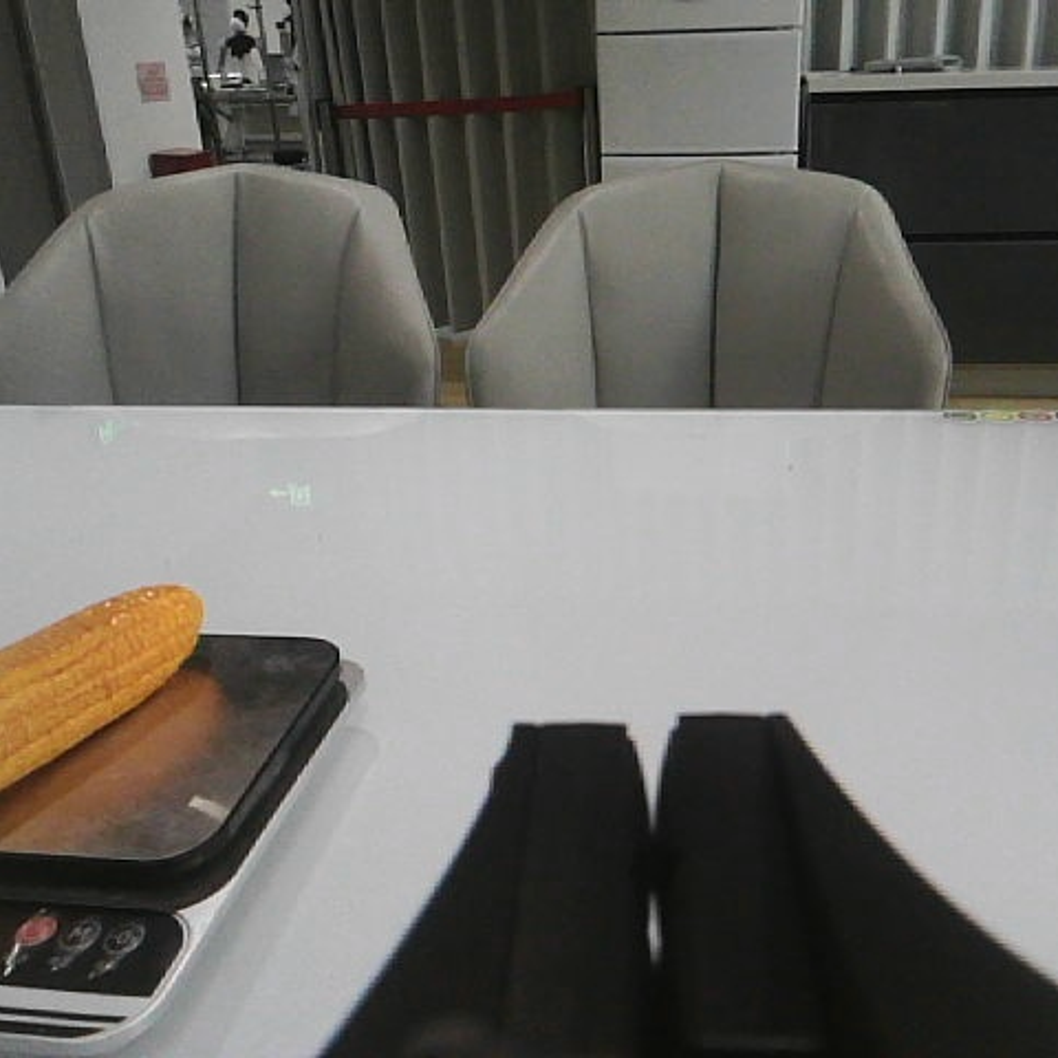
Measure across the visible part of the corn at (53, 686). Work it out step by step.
Real size ≈ 4.3 cm
Edge pixels: (30, 636), (79, 742)
Apparent size = sqrt((79 - 30)^2 + (742 - 636)^2) = 117 px
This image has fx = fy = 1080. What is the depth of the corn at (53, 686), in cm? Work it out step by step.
Distance from the camera = focal length * real size / apparent size = 1080 * 4.3 / 117 = 39.7 cm
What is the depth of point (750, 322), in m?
1.129
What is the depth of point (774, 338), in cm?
111.8
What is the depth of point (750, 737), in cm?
11.3
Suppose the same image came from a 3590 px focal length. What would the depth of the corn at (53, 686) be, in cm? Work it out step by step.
Distance from the camera = focal length * real size / apparent size = 3590 * 4.3 / 117 = 131.9 cm
